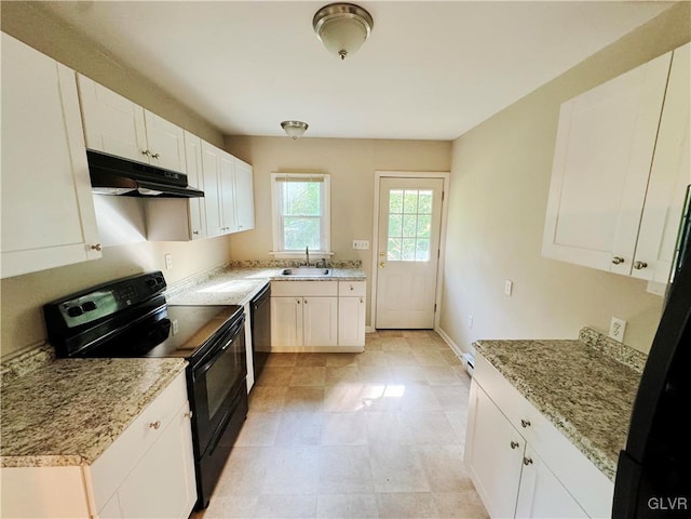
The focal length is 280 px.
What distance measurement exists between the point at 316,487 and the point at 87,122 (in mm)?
2201

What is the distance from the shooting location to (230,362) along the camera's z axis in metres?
1.92

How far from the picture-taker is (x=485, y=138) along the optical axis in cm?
276

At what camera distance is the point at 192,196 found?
1814 millimetres

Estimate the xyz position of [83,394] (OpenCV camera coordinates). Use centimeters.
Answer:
(-98, 50, 105)

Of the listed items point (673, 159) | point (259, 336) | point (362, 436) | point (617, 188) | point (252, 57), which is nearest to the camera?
point (673, 159)

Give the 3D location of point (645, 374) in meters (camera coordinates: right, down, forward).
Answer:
(0.62, 0.24, 0.58)

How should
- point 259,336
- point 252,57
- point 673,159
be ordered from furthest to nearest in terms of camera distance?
point 259,336 > point 252,57 > point 673,159

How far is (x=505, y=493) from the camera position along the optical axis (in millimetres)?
1298

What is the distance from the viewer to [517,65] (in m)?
1.70

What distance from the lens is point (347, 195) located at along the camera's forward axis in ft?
11.9

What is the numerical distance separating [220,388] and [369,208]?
2.63 metres

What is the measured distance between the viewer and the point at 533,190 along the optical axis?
208cm

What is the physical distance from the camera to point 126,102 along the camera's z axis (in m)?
1.44

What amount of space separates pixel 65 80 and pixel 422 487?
104 inches

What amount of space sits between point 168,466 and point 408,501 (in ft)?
4.24

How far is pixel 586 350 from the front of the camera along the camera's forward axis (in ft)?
4.90

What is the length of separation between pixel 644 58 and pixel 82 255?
2.66 metres

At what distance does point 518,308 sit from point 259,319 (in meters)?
2.26

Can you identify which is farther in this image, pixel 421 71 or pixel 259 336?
pixel 259 336

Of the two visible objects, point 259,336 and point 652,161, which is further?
point 259,336

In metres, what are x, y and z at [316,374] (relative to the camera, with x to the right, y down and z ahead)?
(-0.29, 1.17, 2.87)

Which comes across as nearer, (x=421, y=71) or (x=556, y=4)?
(x=556, y=4)
